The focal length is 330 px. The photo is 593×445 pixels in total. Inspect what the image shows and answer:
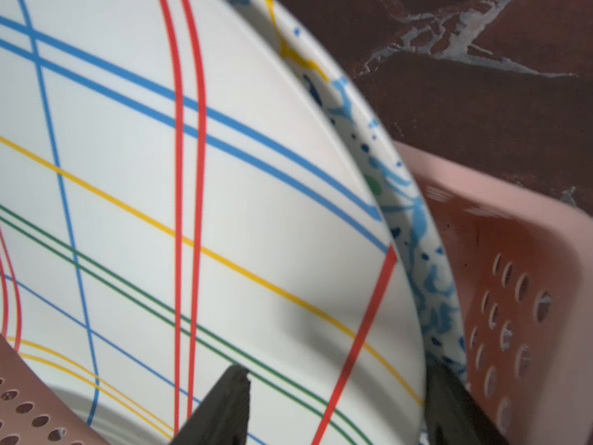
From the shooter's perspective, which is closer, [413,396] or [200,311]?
[413,396]

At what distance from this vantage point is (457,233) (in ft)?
0.497

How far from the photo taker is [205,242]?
4.42 inches

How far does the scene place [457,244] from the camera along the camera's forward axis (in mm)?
152

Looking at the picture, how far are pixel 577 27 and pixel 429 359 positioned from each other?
0.145 m

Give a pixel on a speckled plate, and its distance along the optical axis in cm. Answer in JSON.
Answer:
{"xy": [412, 228], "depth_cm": 7.4}

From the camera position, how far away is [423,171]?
0.079m

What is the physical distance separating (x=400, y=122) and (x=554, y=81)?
6.8 centimetres

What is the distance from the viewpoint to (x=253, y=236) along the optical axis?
0.333 ft

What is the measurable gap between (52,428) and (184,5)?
0.842ft

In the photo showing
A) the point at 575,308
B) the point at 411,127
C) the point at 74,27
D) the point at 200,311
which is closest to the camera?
the point at 575,308

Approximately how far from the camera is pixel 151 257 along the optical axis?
129mm

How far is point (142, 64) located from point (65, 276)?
114 mm

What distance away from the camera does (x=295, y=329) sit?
0.367ft

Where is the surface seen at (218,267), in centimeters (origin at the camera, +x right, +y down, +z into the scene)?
(-2.5, 1.3, 11.5)

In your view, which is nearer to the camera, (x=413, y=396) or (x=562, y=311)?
(x=562, y=311)

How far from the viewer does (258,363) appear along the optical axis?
130 millimetres

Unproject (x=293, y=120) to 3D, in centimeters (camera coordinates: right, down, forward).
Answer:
(-0.1, -2.2, 7.5)
